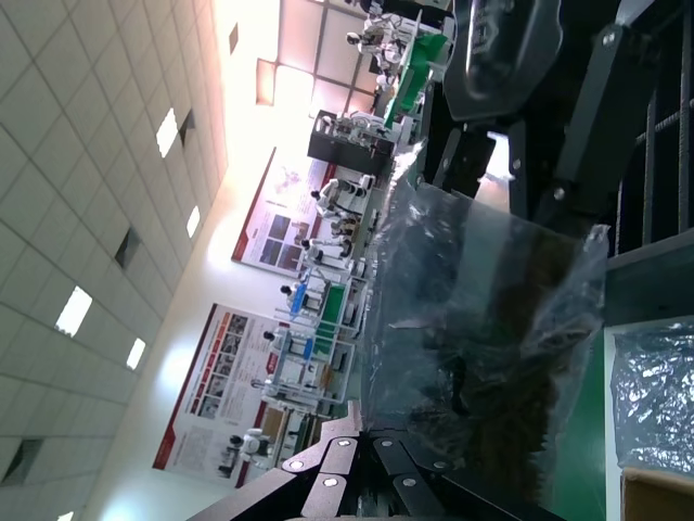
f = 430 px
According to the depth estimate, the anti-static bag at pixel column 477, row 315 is 18 centimeters from the camera.
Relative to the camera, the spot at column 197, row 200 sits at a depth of 819 centimeters.
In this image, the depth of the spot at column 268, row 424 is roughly 678 centimeters.
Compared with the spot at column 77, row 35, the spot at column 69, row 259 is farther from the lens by 77 centimeters.
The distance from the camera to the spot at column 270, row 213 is 880 centimeters.
